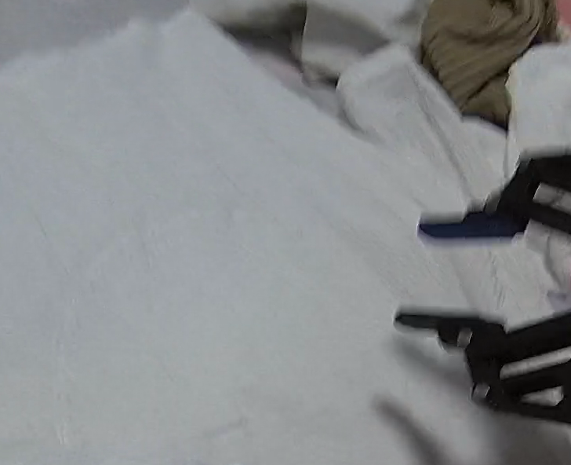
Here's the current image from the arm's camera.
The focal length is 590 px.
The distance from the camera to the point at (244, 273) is 405 mm.
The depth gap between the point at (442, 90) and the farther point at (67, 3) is 109 mm.
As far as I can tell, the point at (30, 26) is 584 mm from the camera.
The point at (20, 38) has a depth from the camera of 564 mm.
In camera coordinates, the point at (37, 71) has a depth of 524 mm.
